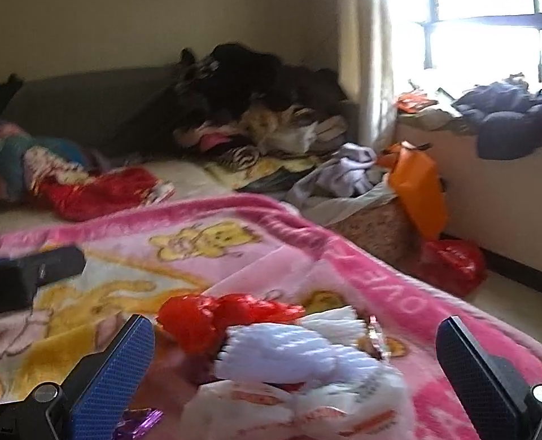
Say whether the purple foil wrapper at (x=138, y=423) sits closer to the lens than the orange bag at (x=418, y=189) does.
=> Yes.
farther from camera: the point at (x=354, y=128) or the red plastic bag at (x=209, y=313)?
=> The point at (x=354, y=128).
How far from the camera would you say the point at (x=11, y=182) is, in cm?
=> 102.9 cm.
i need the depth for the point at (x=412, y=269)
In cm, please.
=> 148.1 cm.
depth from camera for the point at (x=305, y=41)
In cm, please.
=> 249.7 cm.
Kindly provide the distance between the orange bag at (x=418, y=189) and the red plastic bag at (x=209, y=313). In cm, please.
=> 136.5 cm.
